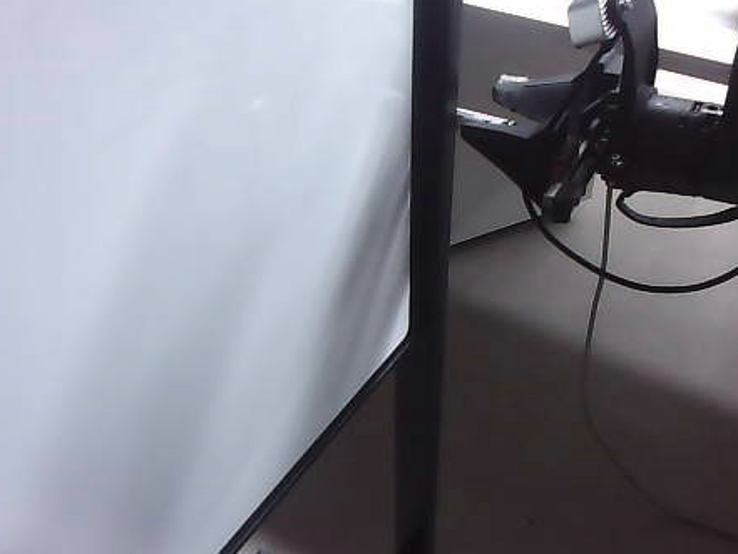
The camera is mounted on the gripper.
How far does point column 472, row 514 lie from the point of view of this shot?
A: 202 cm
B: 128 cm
B

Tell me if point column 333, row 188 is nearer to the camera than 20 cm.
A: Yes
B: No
B

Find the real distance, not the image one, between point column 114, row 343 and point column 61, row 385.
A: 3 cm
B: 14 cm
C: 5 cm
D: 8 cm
A

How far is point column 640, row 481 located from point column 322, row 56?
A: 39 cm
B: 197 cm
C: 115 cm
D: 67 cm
C

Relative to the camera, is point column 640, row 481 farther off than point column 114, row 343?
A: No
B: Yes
B

